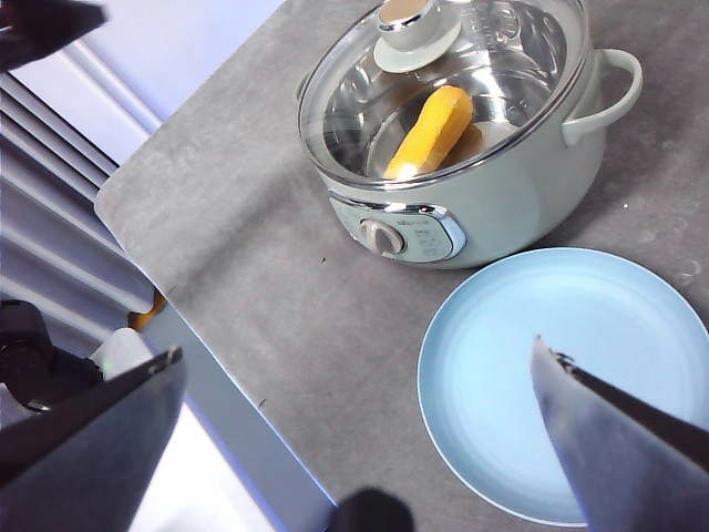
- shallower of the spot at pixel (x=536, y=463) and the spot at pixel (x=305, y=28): The spot at pixel (x=536, y=463).
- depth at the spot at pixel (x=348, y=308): 487 mm.
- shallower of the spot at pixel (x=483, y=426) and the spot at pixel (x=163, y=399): The spot at pixel (x=163, y=399).
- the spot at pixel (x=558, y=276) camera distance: 401 mm.
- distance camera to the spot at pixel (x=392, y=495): 377 mm.
